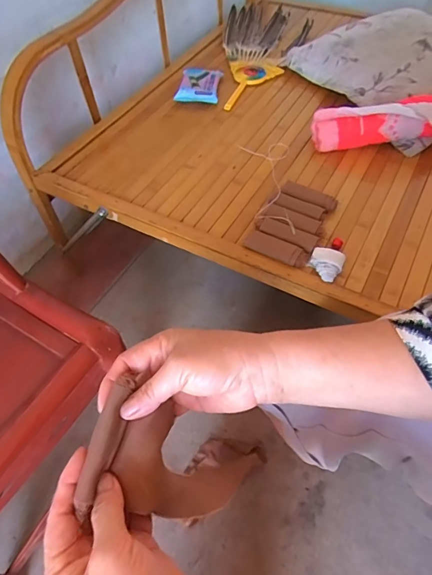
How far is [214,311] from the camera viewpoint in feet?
3.02

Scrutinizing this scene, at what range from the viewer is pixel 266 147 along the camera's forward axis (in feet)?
2.57

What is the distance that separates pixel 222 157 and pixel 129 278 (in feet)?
1.21

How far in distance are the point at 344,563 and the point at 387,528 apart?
9.5 centimetres

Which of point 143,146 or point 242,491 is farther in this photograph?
point 143,146

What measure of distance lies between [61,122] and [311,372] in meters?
0.81

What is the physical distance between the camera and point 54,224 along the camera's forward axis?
846 mm

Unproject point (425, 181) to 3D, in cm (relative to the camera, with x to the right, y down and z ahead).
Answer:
(38.8, -19.6, 73.4)

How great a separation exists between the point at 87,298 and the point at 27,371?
43.0 centimetres

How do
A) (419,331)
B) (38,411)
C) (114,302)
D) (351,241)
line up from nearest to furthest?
(419,331) → (38,411) → (351,241) → (114,302)

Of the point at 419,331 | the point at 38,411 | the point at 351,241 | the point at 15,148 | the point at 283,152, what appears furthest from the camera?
the point at 283,152

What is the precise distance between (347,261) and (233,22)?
0.78 metres

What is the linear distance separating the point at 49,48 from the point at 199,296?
22.39 inches

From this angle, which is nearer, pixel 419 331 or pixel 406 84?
pixel 419 331

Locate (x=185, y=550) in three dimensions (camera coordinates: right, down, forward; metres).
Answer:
(-0.050, 0.439, 0.661)

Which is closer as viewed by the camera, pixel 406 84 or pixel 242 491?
pixel 242 491

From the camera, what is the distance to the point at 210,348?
0.957ft

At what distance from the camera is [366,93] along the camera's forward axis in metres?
0.81

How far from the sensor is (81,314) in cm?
56.0

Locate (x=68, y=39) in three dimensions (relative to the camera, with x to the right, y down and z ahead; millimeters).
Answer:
(-259, -437, 697)

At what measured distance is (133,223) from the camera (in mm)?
687

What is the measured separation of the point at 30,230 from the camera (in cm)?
92.9

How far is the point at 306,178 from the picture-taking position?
748 millimetres
